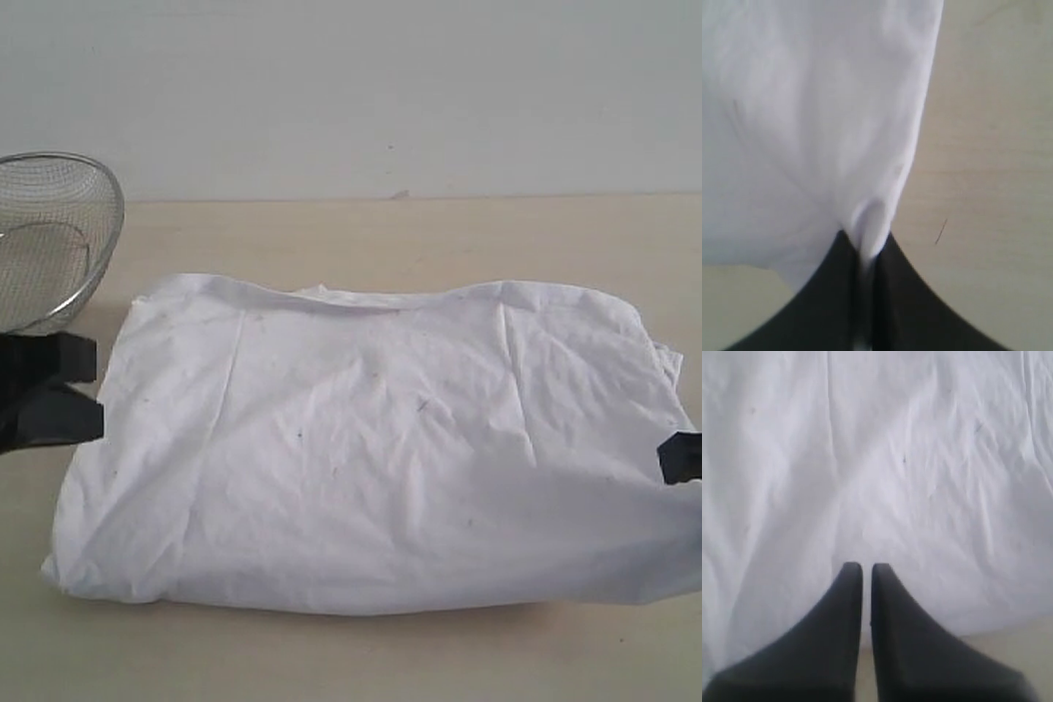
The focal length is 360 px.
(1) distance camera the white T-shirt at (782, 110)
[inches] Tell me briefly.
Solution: About 6.8 inches.
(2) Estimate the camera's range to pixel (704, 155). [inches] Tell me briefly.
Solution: Depth: 7.2 inches.
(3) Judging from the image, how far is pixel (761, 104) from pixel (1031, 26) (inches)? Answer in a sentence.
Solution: My estimate is 5.0 inches.
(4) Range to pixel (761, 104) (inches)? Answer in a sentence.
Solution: It's about 6.7 inches away.
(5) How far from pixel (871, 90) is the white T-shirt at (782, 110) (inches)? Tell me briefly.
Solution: Straight line: 1.7 inches.
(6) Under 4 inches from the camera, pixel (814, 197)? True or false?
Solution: false
